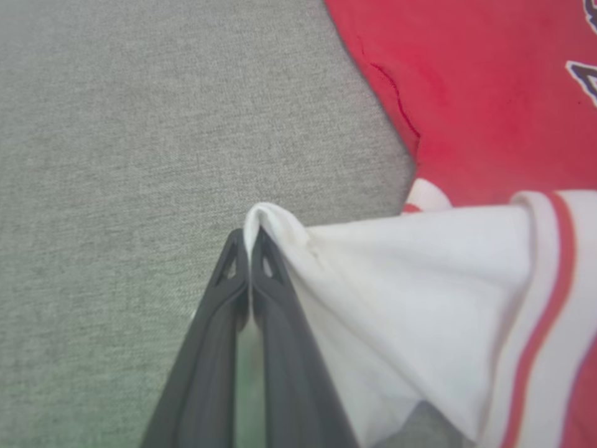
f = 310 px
range to pixel 235,74:
0.147 m.
pixel 66,152 camera range:
0.124 m.
nearest pick (pixel 74,21, pixel 532,167):
Pixel 532,167.
